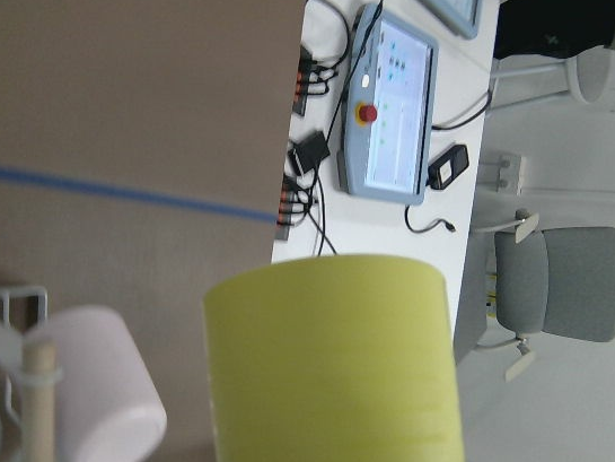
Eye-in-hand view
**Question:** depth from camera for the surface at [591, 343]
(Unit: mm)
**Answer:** around 2098 mm

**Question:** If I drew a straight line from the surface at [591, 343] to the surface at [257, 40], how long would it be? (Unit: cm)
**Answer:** around 207.0 cm

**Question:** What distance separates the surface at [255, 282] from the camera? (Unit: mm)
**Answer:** around 129 mm

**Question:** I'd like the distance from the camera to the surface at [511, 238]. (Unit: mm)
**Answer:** around 1923 mm

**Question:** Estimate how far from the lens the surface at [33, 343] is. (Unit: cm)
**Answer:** around 23.1 cm

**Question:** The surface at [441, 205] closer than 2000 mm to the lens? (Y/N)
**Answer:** Y

